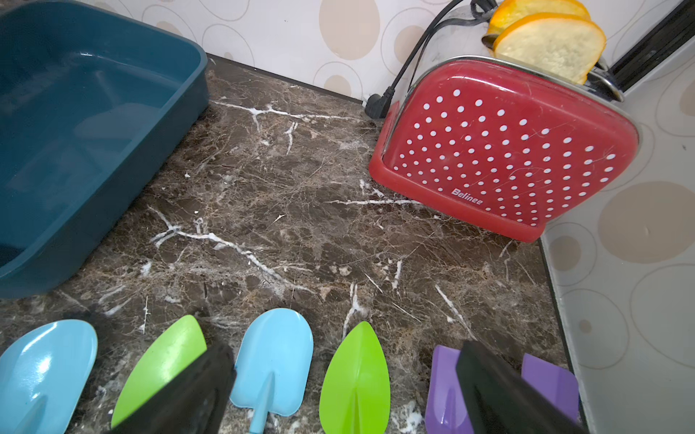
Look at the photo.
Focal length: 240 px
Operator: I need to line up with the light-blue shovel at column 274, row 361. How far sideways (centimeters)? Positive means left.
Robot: 7.3
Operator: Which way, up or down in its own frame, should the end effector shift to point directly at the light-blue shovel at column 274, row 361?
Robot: down
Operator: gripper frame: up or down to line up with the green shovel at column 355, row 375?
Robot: down
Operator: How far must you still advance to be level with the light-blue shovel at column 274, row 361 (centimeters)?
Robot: 9.4
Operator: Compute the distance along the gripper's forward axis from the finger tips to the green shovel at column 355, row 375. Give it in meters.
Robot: 0.095
